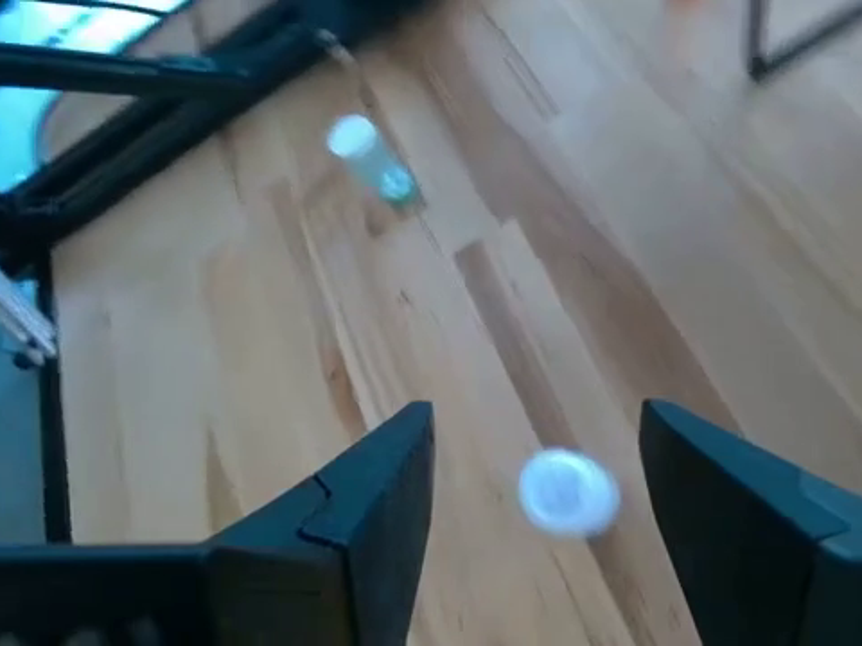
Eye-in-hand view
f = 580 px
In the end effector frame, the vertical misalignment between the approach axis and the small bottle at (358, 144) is 1.4 inches up.
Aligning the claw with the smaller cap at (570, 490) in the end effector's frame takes 0.8 inches right and 3.3 inches down.
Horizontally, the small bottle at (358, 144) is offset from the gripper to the left.
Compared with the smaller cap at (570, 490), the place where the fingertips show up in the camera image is higher.
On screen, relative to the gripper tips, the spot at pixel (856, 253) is higher.
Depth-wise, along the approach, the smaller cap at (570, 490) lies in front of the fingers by 3.7 inches.
